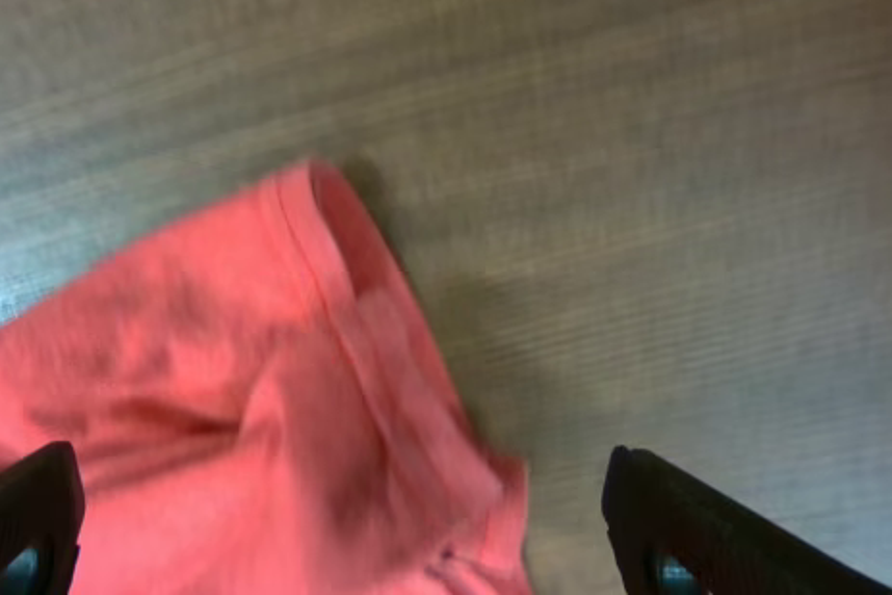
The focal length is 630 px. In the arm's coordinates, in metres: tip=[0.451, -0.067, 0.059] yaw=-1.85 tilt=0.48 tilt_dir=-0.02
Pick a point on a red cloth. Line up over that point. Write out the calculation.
Red cloth: pixel (232, 370)
Spot straight below the gripper: (390, 394)
Error right in the picture: about -0.042 m
Error up in the picture: about 0.005 m
Picture right, in the arm's axes = (cos(yaw), sin(yaw)) = (cos(-1.85), sin(-1.85)) = (-0.276, -0.961)
Picture up, in the arm's axes = (-sin(yaw), cos(yaw)) = (0.961, -0.276)
Move = error right * picture right + error up * picture up = -0.042 * (-0.276, -0.961) + 0.005 * (0.961, -0.276) = (0.016, 0.039) m
Goal = tip + move = (0.451, -0.067) + (0.016, 0.039) = (0.467, -0.028) m
Distance to move = sqrt(0.016^2 + 0.039^2) = 0.042 m
Lined up to begin with (within 0.02 m)? 0.042 >= 0.02, so no
